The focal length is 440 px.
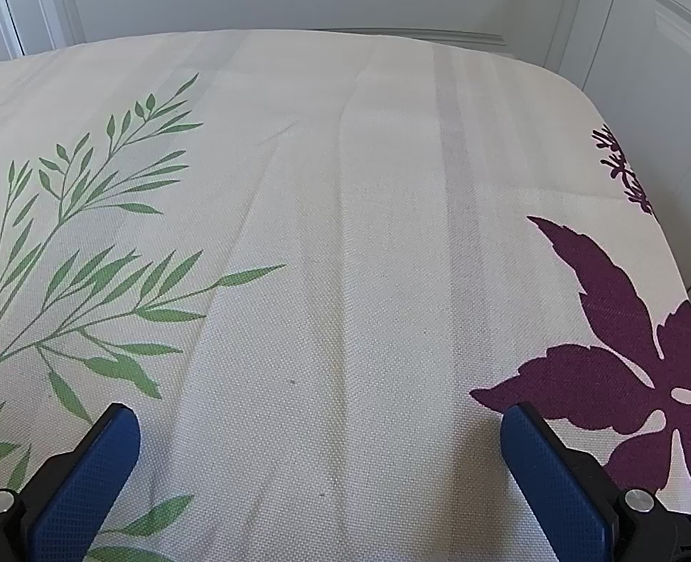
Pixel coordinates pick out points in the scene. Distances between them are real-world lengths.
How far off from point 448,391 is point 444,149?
0.363 ft

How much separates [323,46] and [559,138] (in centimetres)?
14.8

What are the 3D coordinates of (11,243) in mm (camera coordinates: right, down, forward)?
(-136, -16, 142)

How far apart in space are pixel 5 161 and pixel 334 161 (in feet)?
0.577

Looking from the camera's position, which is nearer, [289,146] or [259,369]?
[259,369]

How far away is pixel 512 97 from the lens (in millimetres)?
220

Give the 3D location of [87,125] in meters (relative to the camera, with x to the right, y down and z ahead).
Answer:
(-0.134, -0.082, 0.191)

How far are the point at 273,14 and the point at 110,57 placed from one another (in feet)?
0.974

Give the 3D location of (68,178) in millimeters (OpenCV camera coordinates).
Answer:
(-123, -46, 165)

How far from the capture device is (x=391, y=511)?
0.097 metres

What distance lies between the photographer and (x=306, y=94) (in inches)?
8.08

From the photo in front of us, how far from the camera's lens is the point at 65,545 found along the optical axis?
0.060m

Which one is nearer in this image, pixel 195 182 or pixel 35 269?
pixel 35 269

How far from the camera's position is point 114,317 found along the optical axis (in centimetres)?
12.5

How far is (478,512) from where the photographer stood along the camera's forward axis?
0.097 meters

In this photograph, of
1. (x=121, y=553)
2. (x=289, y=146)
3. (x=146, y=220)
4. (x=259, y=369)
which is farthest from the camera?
(x=289, y=146)

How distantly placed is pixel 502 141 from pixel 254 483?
0.577 ft

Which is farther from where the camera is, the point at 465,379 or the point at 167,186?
the point at 167,186

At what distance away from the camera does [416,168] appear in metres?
0.173

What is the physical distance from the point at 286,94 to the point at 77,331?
14.9 centimetres

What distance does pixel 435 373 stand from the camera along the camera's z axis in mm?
120

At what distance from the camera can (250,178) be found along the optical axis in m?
0.165

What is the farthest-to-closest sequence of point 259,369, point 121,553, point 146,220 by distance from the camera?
point 146,220, point 259,369, point 121,553
